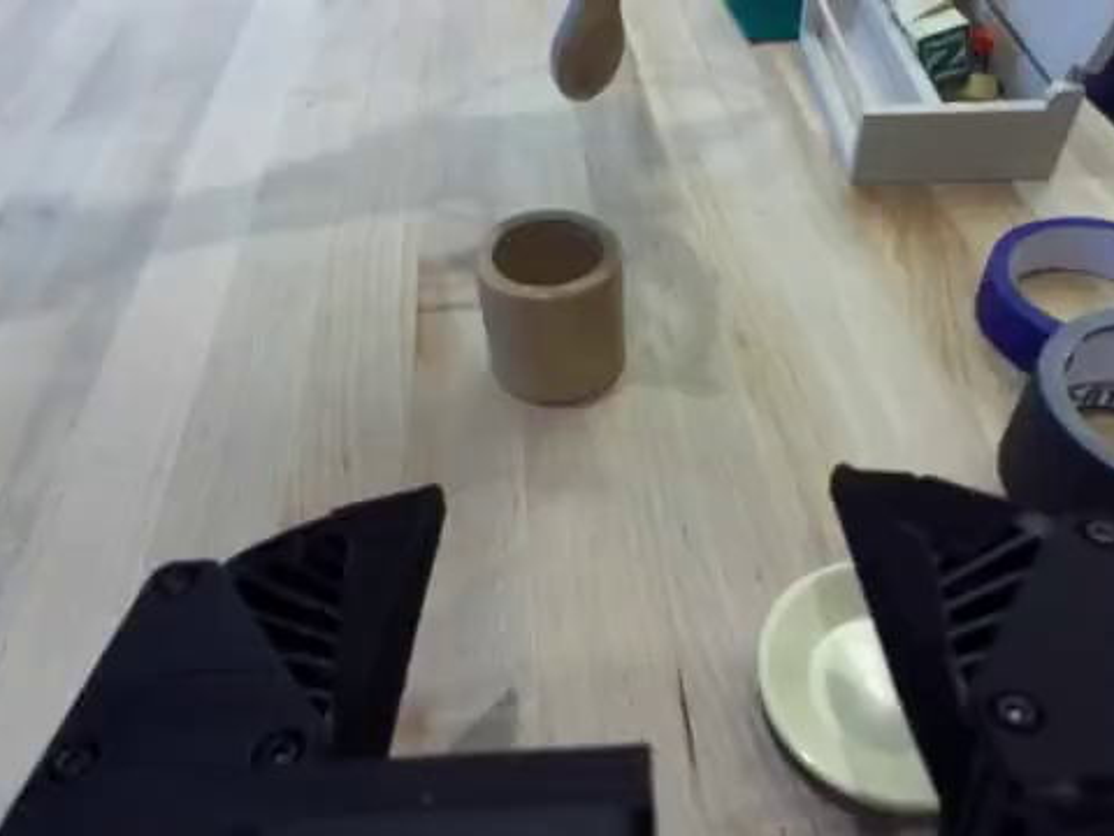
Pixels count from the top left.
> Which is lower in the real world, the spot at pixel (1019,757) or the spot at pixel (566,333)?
The spot at pixel (566,333) is lower.
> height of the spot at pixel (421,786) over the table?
Its height is 18.0 cm.
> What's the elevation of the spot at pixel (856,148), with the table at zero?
It's 2.1 cm up.
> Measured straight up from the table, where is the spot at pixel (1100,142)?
Its height is 0.0 cm.
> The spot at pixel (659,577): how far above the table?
Its height is 0.0 cm.
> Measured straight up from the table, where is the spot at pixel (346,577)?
It's 15.2 cm up.
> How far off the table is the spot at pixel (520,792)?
Its height is 18.1 cm.
